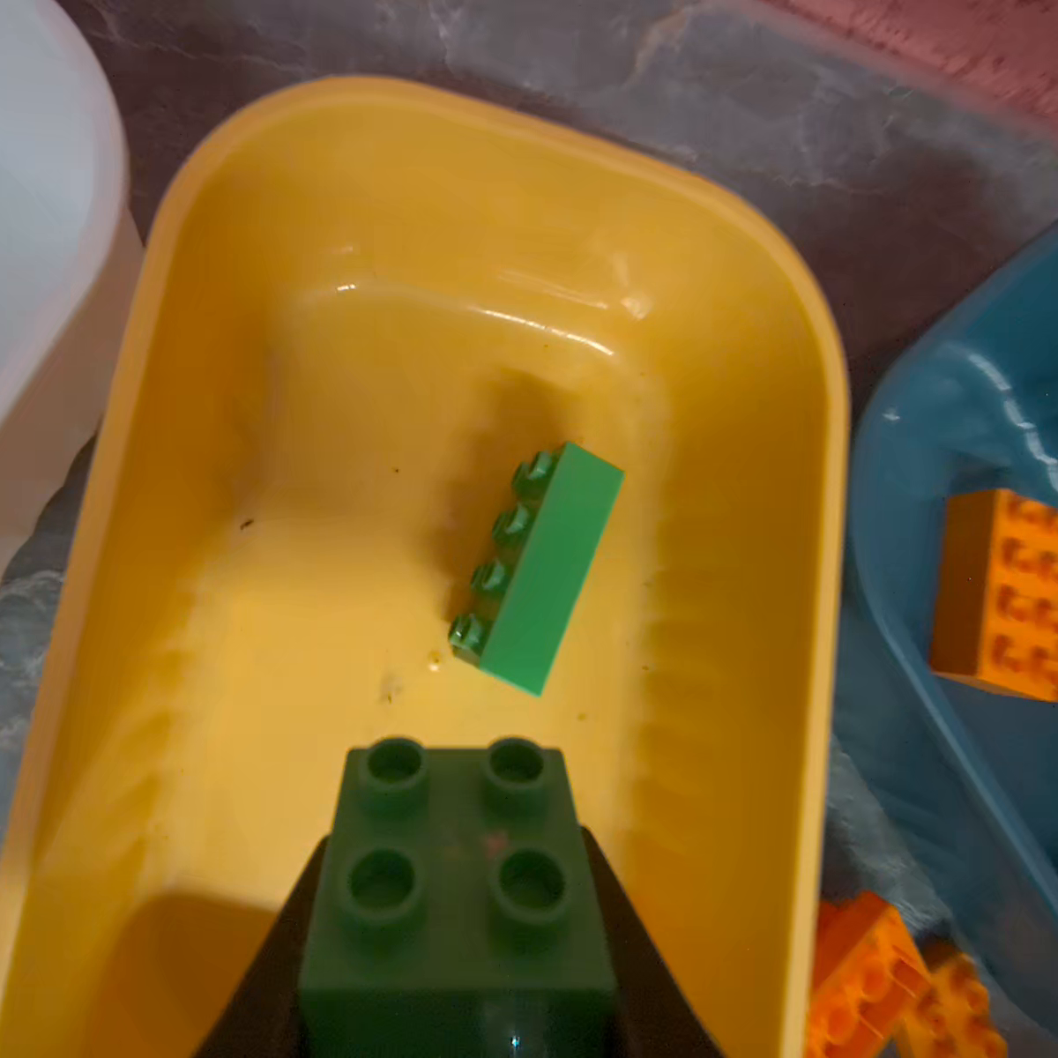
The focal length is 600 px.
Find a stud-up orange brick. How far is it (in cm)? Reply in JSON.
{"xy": [1008, 575], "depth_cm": 20.5}
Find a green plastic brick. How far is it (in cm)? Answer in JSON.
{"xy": [455, 960], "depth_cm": 6.1}
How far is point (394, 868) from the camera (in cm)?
6.9
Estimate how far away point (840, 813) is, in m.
0.209
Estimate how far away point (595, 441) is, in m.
0.201
